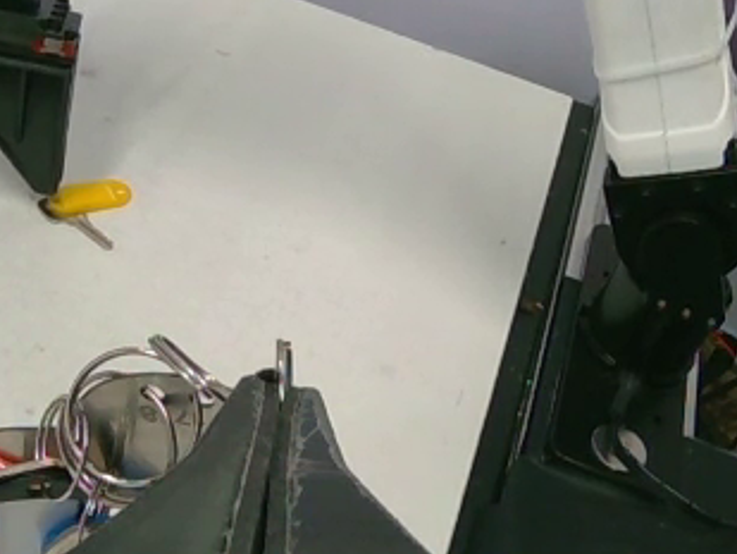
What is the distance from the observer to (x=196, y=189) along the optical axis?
22.31 inches

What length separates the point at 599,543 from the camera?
0.460 metres

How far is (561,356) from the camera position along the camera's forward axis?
0.536m

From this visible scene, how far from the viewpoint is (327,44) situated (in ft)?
2.338

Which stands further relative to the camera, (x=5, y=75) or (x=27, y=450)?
(x=5, y=75)

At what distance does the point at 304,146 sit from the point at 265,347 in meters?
0.176

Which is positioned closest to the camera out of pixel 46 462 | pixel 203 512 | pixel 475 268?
pixel 203 512

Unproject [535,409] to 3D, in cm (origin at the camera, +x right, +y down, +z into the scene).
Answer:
(8.9, 7.1, 50.9)

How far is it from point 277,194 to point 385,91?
149mm

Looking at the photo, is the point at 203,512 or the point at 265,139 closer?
the point at 203,512

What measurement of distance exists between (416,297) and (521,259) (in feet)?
0.275

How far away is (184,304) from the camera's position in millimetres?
502

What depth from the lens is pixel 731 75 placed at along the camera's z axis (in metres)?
0.418

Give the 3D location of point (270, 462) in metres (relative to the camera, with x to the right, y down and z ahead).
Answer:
(-0.011, 0.021, 0.106)

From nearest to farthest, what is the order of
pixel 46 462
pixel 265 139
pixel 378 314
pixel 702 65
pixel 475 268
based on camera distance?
1. pixel 46 462
2. pixel 702 65
3. pixel 378 314
4. pixel 475 268
5. pixel 265 139

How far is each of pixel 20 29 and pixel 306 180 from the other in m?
0.203

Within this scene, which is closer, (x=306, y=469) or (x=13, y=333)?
(x=306, y=469)

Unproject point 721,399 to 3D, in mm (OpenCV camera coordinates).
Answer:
(203, 71, 551)

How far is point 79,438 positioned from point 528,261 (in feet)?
1.502

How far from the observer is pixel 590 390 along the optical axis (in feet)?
1.707

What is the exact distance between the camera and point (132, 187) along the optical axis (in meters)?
0.555

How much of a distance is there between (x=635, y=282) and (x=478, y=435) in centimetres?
11.3

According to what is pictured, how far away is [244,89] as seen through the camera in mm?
648
